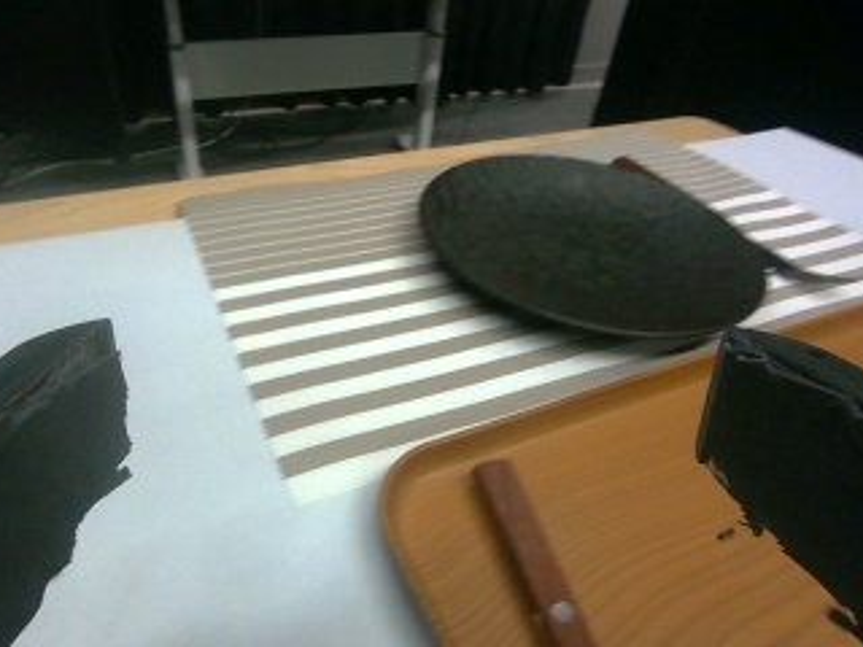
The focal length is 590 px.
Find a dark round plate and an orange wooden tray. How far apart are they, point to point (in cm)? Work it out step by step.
Dark round plate: at (573, 235), depth: about 38.3 cm
Orange wooden tray: at (678, 580), depth: about 20.9 cm
Offset across the image: about 15.2 cm
Depth offset = 38.3 - 20.9 = 17.4 cm
Straight-line distance = sqrt(offset across the image^2 + depth offset^2) = sqrt(15.2^2 + 17.4^2) = 23.1 cm
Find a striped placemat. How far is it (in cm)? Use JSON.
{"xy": [387, 365], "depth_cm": 29.2}
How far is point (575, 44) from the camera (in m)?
2.43
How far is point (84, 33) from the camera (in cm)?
139.0
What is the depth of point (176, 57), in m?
1.52
